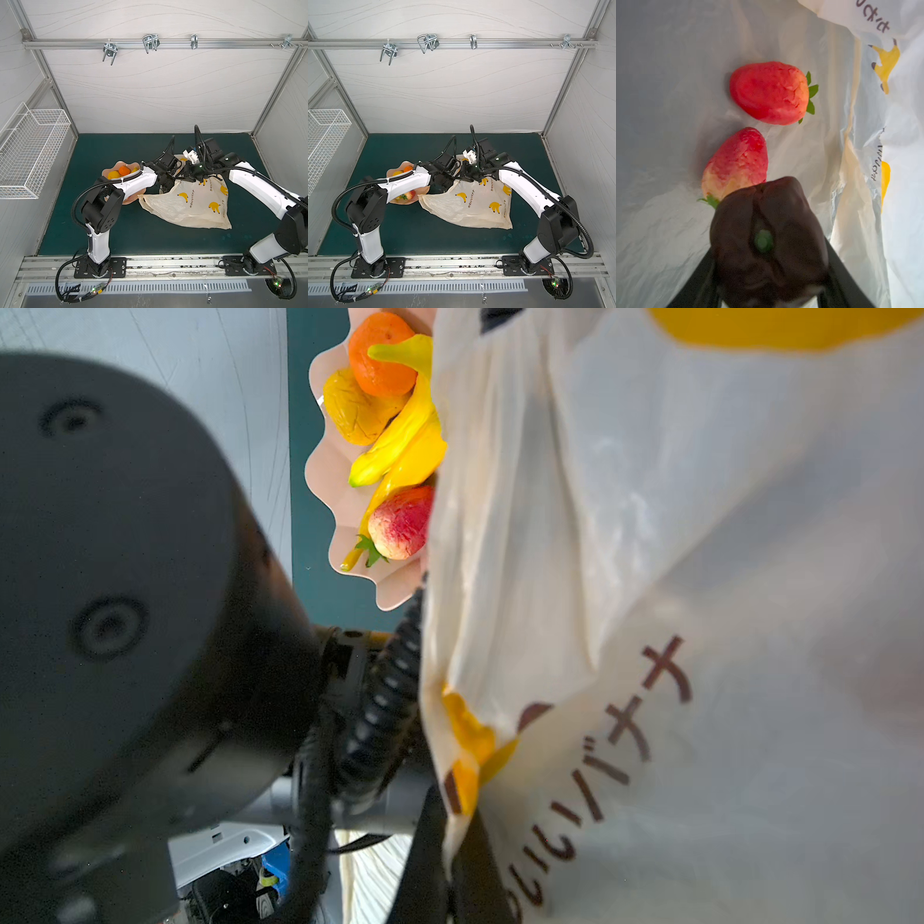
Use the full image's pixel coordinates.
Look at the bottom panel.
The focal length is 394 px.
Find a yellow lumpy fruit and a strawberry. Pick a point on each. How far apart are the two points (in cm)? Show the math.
Yellow lumpy fruit: at (355, 408), depth ≈ 36.4 cm
Strawberry: at (404, 524), depth ≈ 36.1 cm
Offset in the image plane ≈ 11.1 cm
Depth offset = 36.4 − 36.1 = 0.3 cm
Straight-line distance = √(offset in the image plane² + depth offset²) = √(11.1² + 0.3²) = 11.1 cm
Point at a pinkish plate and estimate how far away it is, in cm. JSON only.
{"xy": [348, 512], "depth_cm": 43.7}
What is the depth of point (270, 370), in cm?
59.1
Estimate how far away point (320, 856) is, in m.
0.094
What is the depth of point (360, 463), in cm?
40.9
